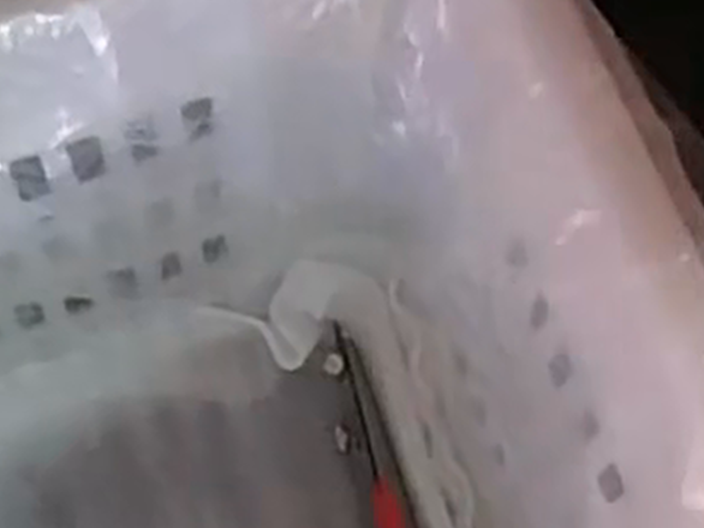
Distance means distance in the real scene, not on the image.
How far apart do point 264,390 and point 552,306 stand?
0.545 ft

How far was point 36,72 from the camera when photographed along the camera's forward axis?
262 millimetres

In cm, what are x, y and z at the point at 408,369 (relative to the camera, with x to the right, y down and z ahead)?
(1.7, 3.2, 41.2)

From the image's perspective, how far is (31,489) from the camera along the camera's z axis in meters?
0.41

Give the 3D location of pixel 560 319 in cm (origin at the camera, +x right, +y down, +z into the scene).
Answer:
(4.2, 1.1, 27.9)

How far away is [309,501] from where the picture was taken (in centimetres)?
42.6

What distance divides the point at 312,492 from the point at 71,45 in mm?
206

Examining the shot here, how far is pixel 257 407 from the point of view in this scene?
43.1 centimetres

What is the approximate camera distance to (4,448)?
41.2cm

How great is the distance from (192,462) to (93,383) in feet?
0.14

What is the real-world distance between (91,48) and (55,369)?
0.15 m

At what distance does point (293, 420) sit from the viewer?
16.99 inches

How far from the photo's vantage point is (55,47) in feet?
0.85

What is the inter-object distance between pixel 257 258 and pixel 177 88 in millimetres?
104

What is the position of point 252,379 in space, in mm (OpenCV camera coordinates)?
(-31, 36, 428)

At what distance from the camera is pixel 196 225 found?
351mm

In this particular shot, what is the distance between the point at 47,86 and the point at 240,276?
0.13 metres

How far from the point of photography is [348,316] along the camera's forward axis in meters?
0.43
